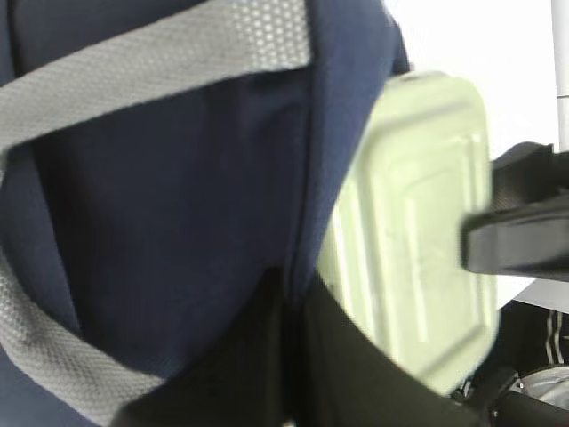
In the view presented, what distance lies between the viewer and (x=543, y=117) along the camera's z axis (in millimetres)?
650

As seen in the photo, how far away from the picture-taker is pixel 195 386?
64 millimetres

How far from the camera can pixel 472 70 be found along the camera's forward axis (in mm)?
538

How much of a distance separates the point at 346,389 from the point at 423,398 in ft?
0.036

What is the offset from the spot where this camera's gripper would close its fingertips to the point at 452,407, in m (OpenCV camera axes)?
(0.021, -0.003, -0.061)

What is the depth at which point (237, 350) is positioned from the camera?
0.250 feet

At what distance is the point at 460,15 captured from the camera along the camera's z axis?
0.521 meters

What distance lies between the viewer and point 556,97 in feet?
2.201

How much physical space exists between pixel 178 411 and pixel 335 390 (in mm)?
22

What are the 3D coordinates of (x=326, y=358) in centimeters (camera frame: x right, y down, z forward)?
(0.7, 2.7, 7.5)

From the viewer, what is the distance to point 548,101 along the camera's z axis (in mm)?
655

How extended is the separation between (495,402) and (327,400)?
638 mm

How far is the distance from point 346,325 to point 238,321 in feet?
0.070

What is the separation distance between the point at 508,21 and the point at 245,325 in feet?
2.101

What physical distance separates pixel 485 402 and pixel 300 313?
23.57 inches

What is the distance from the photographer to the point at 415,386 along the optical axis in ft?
0.220

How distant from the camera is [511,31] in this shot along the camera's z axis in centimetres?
59.1

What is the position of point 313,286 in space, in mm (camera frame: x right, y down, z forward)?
(7, 21, 105)

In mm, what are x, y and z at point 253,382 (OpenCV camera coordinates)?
(-5, 27, 66)
